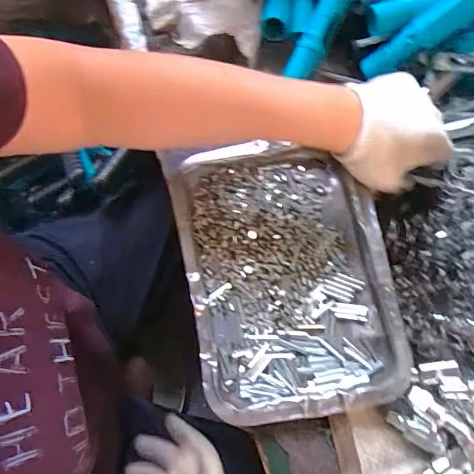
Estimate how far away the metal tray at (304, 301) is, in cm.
41.9
